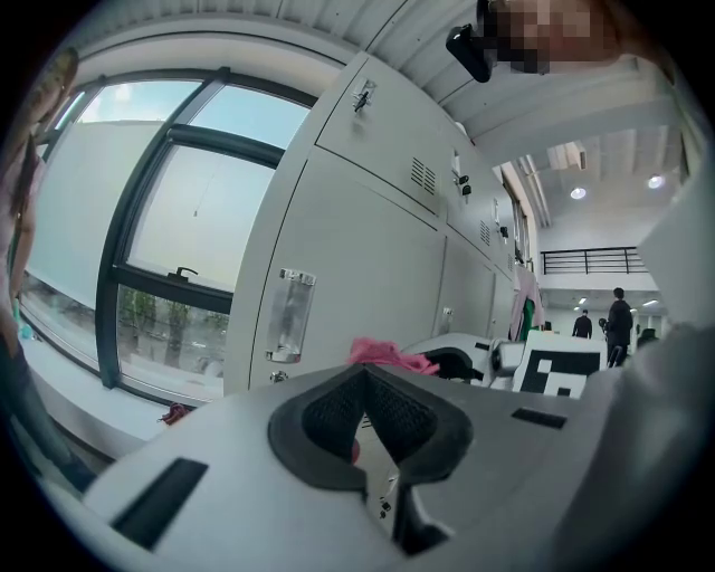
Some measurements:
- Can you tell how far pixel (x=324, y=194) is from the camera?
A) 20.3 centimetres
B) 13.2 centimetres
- A
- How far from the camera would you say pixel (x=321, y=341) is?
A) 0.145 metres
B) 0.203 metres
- B
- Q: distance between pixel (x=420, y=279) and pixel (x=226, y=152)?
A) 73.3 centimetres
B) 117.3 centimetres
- B
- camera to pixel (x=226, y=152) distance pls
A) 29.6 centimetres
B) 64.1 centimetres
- B
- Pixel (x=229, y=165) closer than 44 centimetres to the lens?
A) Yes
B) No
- B
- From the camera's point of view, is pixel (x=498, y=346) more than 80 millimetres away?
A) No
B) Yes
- B
